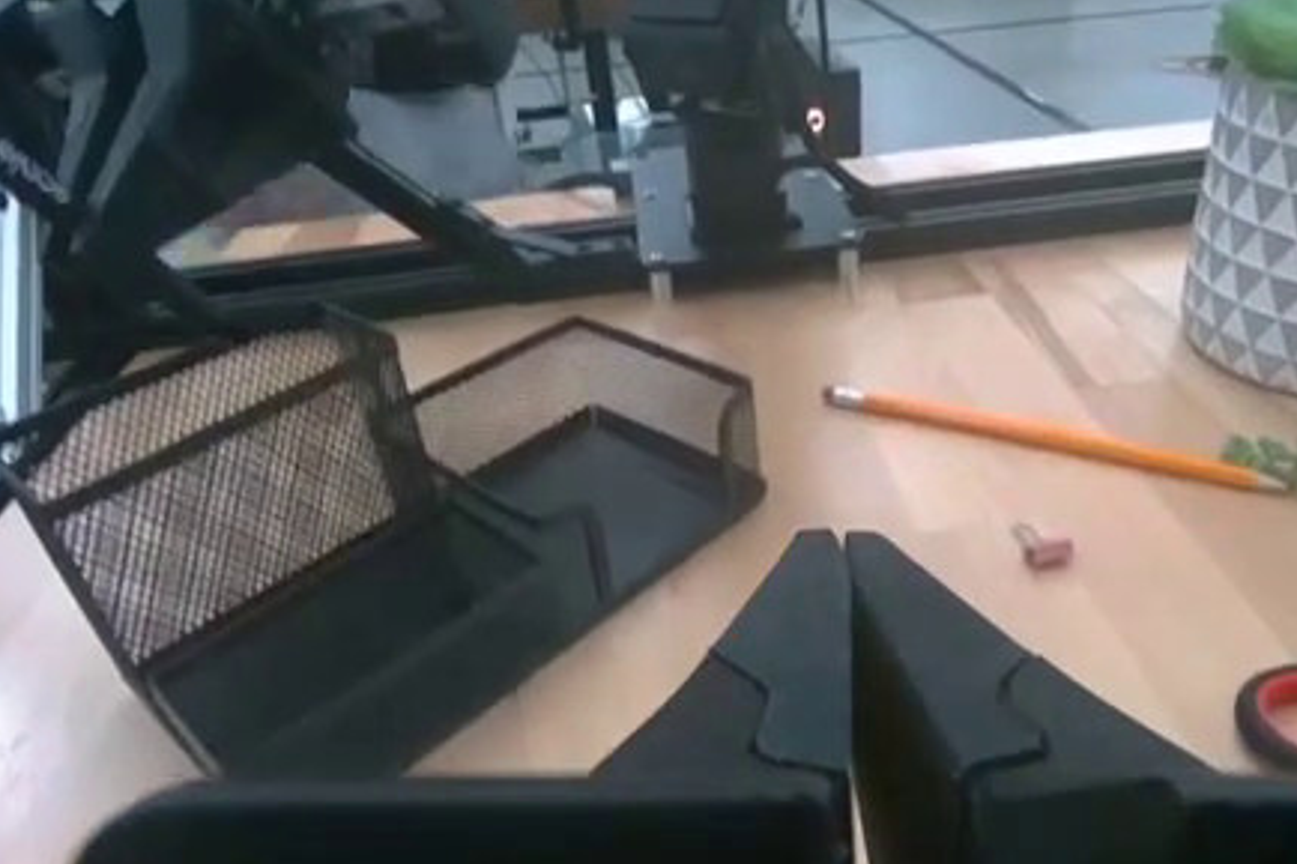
Query: In which direction, right or left, would the organizer near [342, 545] travel across the frame if it were taken away from the middle?
Result: Left.
Query: Which way, right or left, is the wrong direction to pan the camera to centre the organizer near [342, 545]?
Result: Right.
